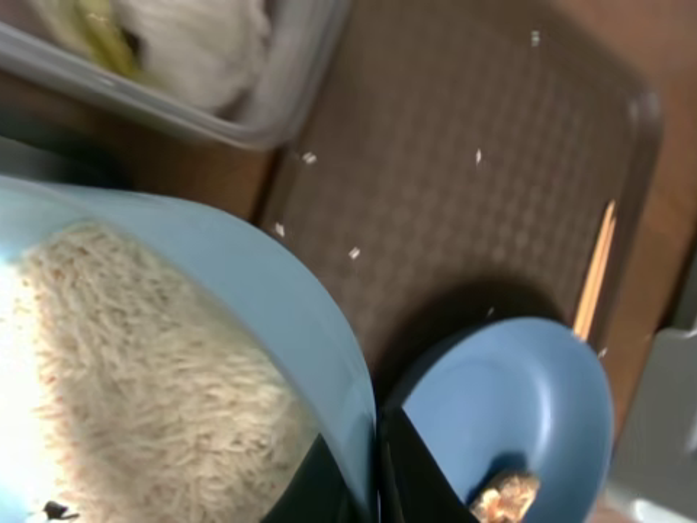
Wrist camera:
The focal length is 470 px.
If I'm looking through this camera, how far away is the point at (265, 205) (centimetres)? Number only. 27
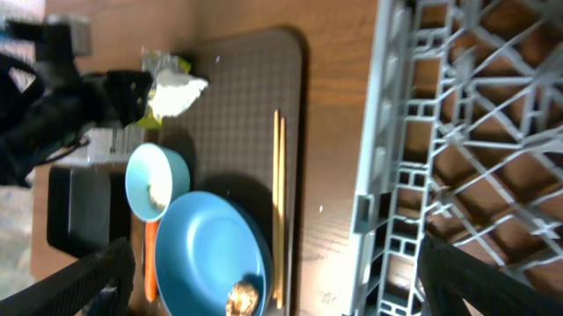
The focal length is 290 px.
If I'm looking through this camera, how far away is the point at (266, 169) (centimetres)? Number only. 38
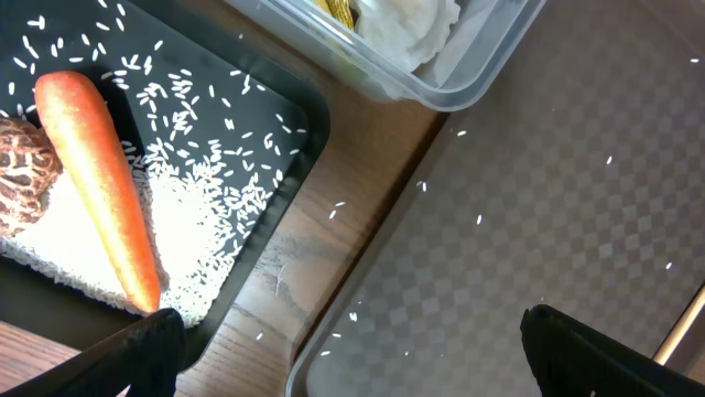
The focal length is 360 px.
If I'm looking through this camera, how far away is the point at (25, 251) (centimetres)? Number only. 21
